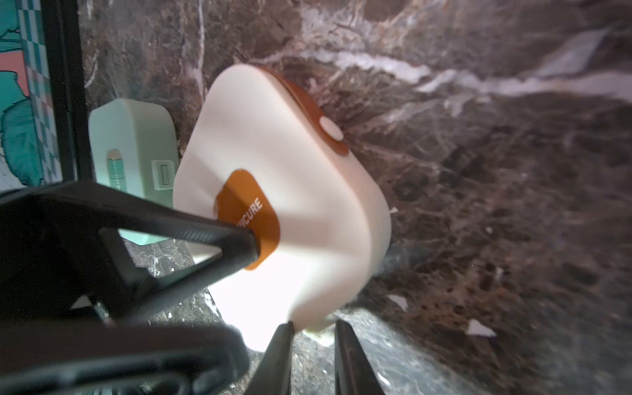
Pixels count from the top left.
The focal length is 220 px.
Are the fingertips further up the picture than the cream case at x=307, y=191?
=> No.
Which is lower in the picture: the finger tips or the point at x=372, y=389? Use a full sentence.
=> The point at x=372, y=389 is lower in the picture.
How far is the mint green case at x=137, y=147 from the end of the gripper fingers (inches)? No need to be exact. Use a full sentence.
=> The separation between the fingertips and the mint green case at x=137, y=147 measures 6 in.
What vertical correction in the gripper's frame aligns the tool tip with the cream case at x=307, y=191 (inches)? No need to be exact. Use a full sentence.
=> The gripper's vertical error to the cream case at x=307, y=191, expressed in its own frame, is 2 in up.
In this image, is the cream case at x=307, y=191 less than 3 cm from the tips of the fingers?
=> no
